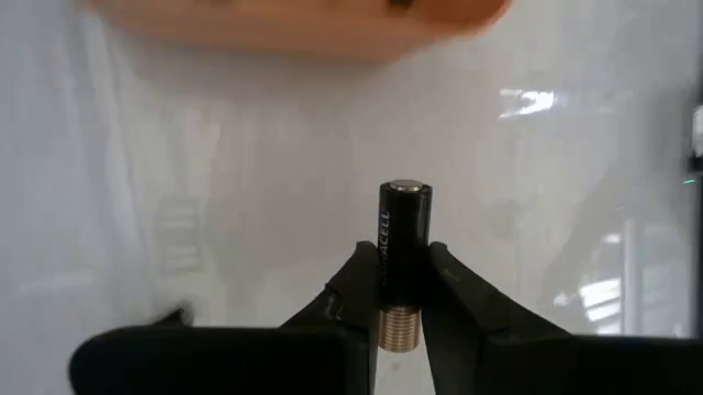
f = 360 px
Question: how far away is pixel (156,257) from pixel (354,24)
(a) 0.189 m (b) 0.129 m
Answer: b

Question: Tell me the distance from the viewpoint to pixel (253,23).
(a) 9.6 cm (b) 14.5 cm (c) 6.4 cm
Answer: b

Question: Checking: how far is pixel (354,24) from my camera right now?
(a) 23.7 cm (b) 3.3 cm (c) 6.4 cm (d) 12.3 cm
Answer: d

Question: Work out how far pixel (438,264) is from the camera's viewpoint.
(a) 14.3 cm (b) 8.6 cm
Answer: b

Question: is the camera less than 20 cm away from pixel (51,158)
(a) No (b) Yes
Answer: b

